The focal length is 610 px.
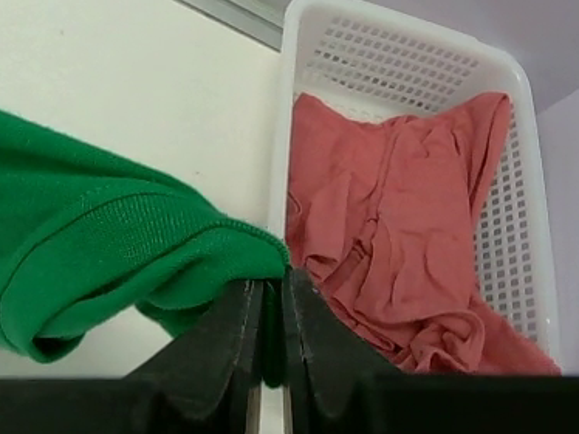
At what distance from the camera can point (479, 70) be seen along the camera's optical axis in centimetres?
62.1

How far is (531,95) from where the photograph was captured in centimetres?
65.6

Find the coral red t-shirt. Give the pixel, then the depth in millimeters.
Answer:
[401, 217], 574 millimeters

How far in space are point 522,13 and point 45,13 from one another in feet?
1.457

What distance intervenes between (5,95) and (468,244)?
436mm

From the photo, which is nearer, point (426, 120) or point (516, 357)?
point (516, 357)

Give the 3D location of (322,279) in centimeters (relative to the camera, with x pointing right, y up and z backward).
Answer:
(2.8, -5.3, -53.0)

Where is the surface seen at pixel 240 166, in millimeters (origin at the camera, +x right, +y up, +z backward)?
(-46, 48, -577)

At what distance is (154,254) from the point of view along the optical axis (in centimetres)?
14.0

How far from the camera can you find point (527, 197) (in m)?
0.579

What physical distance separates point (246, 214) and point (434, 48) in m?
0.248

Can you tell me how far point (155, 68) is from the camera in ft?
1.884

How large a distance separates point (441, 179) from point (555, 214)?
0.372 ft

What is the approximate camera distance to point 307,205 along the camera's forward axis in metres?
0.567

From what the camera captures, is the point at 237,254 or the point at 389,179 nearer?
the point at 237,254

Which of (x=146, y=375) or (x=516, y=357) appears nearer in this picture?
(x=146, y=375)

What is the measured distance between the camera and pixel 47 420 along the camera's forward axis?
0.033 metres

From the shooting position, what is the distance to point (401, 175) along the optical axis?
1.987ft

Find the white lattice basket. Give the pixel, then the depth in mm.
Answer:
[401,58], 608 mm
